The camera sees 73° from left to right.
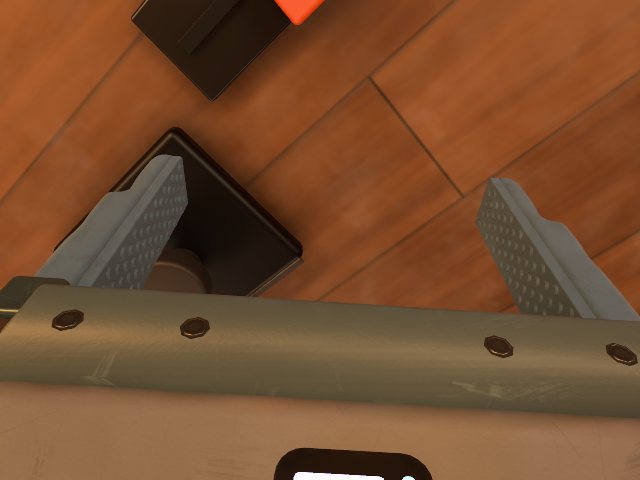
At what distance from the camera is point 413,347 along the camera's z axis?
71 millimetres

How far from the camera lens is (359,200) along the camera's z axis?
0.40 meters

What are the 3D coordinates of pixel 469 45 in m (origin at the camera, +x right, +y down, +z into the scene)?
(0.116, -0.151, 0.336)

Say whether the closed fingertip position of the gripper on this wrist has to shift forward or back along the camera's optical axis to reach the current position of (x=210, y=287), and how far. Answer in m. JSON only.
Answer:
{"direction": "forward", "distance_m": 0.205}

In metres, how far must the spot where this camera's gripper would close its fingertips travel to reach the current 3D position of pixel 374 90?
0.22

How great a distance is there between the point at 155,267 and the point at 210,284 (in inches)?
1.86

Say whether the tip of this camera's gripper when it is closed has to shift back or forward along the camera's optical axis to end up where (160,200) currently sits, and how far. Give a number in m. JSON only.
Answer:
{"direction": "back", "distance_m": 0.026}

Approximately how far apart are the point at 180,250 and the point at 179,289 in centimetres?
5.0

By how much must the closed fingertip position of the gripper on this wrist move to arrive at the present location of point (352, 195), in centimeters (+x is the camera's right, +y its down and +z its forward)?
(2.5, -2.2, 23.6)

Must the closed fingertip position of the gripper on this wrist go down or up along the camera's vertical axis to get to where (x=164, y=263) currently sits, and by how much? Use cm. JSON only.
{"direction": "down", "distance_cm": 3.7}

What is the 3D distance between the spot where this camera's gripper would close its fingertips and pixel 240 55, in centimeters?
21.1

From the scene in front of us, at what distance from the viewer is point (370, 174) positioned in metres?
0.39

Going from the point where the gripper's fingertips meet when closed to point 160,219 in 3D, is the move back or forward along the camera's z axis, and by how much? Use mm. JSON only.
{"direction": "back", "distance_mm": 25}

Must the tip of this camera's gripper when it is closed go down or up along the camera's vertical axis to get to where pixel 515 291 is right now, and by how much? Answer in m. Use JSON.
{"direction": "down", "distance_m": 0.034}

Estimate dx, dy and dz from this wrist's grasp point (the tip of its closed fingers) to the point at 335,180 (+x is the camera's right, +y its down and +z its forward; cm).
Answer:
(0.9, -3.5, 22.9)

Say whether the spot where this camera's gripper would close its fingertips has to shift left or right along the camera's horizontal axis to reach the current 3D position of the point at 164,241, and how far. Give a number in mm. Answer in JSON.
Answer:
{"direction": "left", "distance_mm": 57}

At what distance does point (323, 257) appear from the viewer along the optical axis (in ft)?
1.42

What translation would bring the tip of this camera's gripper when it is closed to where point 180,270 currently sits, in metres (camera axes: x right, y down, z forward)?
(-0.117, 0.043, 0.183)

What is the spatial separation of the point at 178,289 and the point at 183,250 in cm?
4.9

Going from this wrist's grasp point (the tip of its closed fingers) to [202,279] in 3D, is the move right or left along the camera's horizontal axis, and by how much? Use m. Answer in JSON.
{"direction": "left", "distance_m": 0.101}
